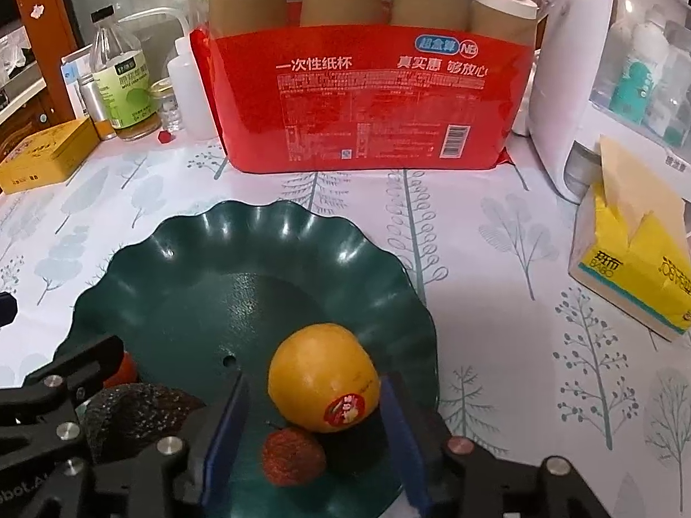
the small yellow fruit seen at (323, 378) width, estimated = 2.0 in.
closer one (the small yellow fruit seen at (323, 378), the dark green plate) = The small yellow fruit.
